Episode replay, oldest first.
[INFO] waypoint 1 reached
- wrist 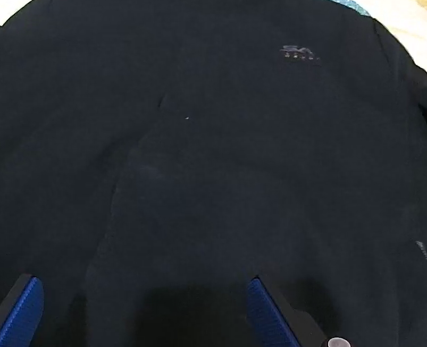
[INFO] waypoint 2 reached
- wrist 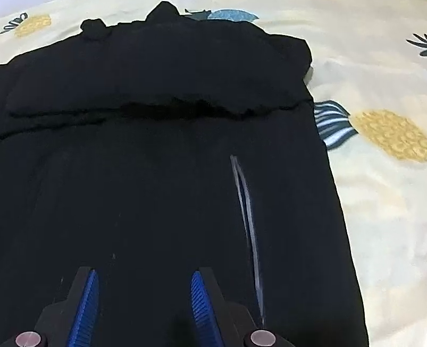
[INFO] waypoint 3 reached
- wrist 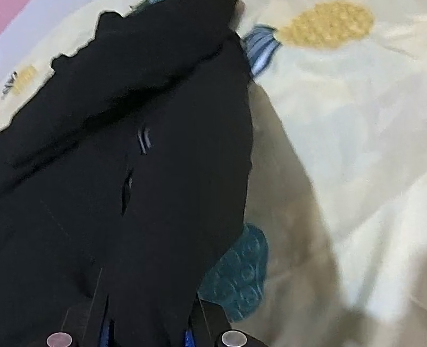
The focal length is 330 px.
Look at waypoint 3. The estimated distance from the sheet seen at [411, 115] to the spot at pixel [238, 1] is 0.336 metres.
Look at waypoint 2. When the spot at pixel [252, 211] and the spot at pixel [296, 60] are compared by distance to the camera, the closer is the spot at pixel [252, 211].
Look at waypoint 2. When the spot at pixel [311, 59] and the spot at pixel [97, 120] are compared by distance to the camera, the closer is the spot at pixel [97, 120].
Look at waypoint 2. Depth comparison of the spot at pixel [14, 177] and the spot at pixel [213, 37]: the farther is the spot at pixel [213, 37].
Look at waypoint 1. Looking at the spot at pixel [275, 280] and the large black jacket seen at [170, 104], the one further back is the large black jacket seen at [170, 104].
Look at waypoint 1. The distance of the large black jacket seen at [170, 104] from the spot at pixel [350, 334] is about 0.184 metres.
